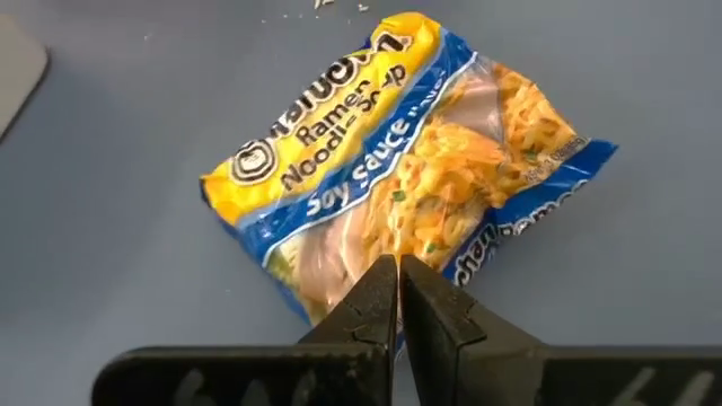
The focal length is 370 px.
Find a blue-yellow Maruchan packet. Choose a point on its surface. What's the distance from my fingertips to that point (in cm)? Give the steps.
Where the fingertips would meet: pixel (398, 270), depth ≈ 11.0 cm
Blue-yellow Maruchan packet: pixel (420, 156), depth ≈ 12.6 cm
Forward = object depth − fingertip depth = 12.6 − 11.0 = 1.6 cm
Right of the fingertips ≈ 0.9 cm
Down from the fingertips ≈ -3.6 cm
Distance = √(forward² + right² + down²) = √(1.6² + 0.9² + (-3.6)²) = 4.0 cm
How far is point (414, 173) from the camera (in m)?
0.12
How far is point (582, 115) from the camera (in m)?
0.16
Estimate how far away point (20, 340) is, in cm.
15.7
